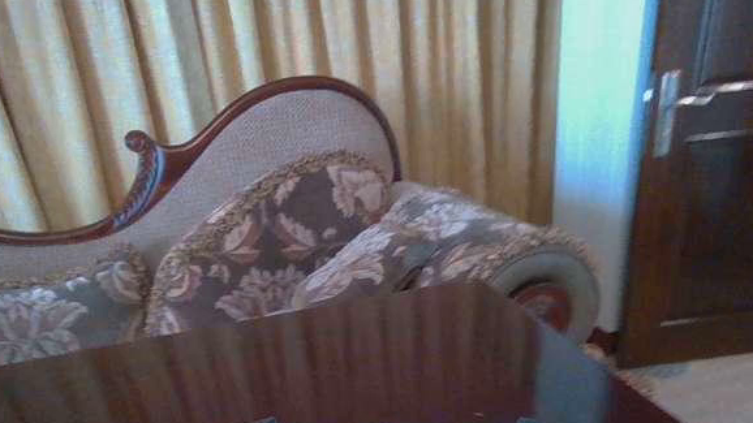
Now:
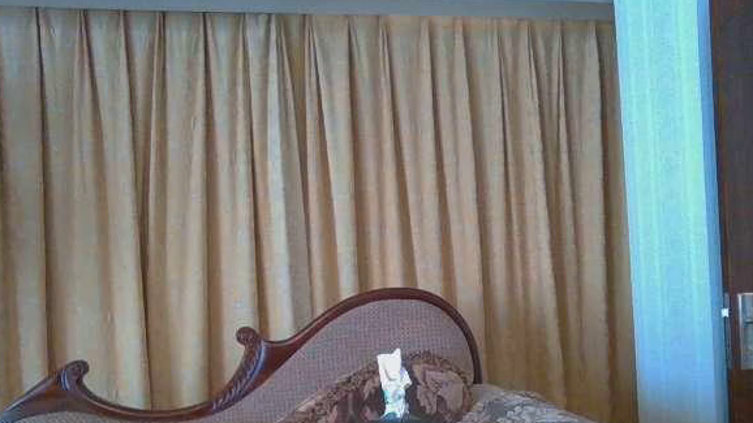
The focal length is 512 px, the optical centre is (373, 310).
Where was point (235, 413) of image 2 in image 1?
[140, 229]
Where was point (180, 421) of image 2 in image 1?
[79, 241]
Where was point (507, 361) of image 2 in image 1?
[429, 154]
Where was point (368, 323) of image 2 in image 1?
[275, 119]
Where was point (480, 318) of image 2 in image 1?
[399, 107]
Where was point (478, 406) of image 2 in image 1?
[396, 206]
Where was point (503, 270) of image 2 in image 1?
[425, 50]
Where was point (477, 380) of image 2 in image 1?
[396, 177]
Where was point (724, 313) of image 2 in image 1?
[647, 95]
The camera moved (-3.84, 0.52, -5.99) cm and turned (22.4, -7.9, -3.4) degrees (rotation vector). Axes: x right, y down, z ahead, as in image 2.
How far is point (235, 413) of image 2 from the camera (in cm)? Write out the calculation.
Match in image 1: (140, 229)
Lens distortion: small
Without the rotation = (140, 229) rotated by (-22.4, 7.9, 3.4) degrees = (218, 420)
Parallax in x = 218 − 235 = -17 px
Pixels from centre = 218 − 373 = -155 px
Depth = (focal length × move right − pixels from centre × move ahead) ÷ parallax = (512 × (-3.84) − (-155) × (-5.99)) ÷ (-17) = (-1966.08 − 928.45) ÷ (-17) = -2894.53 ÷ (-17) = 170.3 cm
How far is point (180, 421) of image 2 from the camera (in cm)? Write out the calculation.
Match in image 1: (79, 241)
Lens distortion: small
Without the rotation = (79, 241) rotated by (-22.4, 7.9, 3.4) degrees = (161, 428)
Parallax in x = 161 − 180 = -19 px
Pixels from centre = 161 − 373 = -212 px
Depth = (focal length × move right − pixels from centre × move ahead) ÷ parallax = (512 × (-3.84) − (-212) × (-5.99)) ÷ (-19) = (-1966.08 − 1269.88) ÷ (-19) = -3235.96 ÷ (-19) = 170.3 cm
